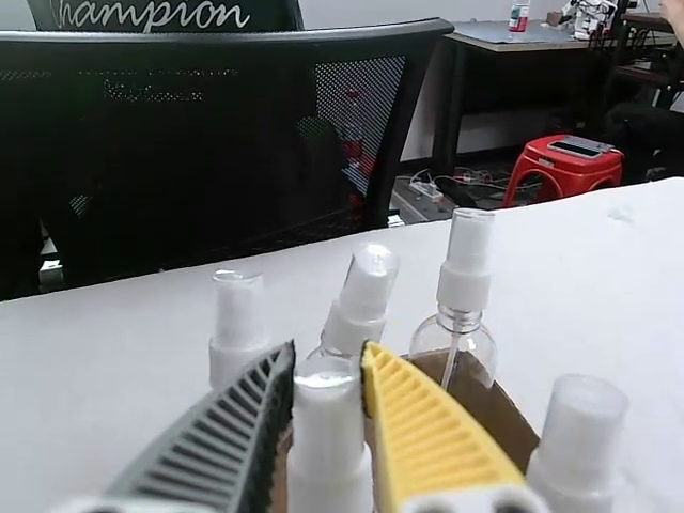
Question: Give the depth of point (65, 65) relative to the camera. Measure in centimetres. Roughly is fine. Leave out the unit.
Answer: 38

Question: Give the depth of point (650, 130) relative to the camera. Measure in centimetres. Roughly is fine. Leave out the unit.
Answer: 127

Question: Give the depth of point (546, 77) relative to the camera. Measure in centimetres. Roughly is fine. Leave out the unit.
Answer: 187

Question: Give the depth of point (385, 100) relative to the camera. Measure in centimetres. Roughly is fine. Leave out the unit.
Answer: 53

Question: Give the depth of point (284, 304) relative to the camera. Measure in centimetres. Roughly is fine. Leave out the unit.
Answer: 39

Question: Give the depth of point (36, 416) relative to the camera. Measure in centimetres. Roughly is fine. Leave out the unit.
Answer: 32

